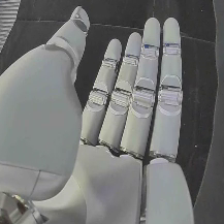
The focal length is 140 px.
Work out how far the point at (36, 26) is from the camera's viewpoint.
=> 768 mm.
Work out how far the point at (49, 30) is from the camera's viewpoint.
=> 748 mm.
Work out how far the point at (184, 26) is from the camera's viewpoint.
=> 619 mm.
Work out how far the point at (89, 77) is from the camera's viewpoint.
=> 695 mm.
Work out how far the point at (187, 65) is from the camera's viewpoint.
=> 647 mm.
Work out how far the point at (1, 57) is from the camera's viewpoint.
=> 814 mm.
